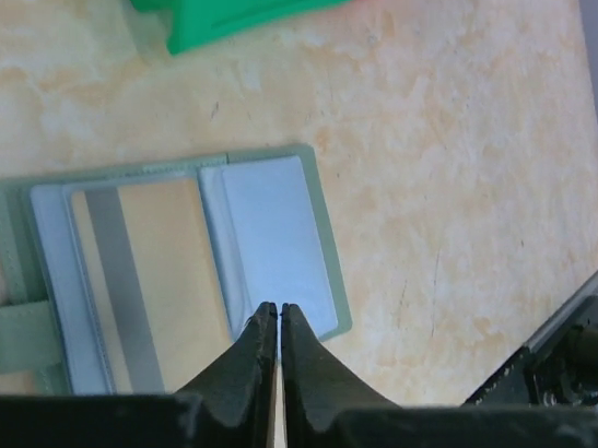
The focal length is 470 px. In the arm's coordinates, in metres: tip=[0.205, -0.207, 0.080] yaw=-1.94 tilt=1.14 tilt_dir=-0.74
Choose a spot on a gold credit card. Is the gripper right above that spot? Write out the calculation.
Gold credit card: pixel (157, 279)
Where the gripper would land: (189, 317)
Gap right in the image ≈ -0.015 m
Gap up in the image ≈ 0.014 m
Image right, in the arm's axes = (cos(yaw), sin(yaw)) = (cos(-1.94), sin(-1.94)) = (-0.361, -0.933)
Image up, in the arm's axes = (-sin(yaw), cos(yaw)) = (0.933, -0.361)
Move = gap right × image right + gap up × image up = -0.015 × (-0.361, -0.933) + 0.014 × (0.933, -0.361) = (0.018, 0.009) m
Target = tip + move = (0.205, -0.207) + (0.018, 0.009) = (0.223, -0.198) m
Length of the move = √(0.018² + 0.009²) = 0.02012 m
Lined up (within 0.02 m)? 0.02012 ≥ 0.02, so no
